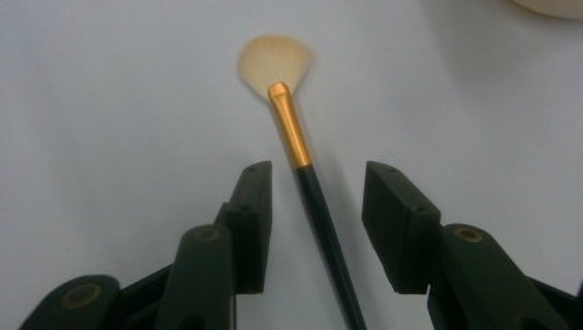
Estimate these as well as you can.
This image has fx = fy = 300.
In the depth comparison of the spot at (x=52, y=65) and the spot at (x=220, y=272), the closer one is the spot at (x=220, y=272).
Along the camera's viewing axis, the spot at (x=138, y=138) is 5.1 inches out.
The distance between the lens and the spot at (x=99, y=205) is 5.1 inches.
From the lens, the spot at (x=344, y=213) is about 5.2 inches away.
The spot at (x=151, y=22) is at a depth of 5.1 inches.
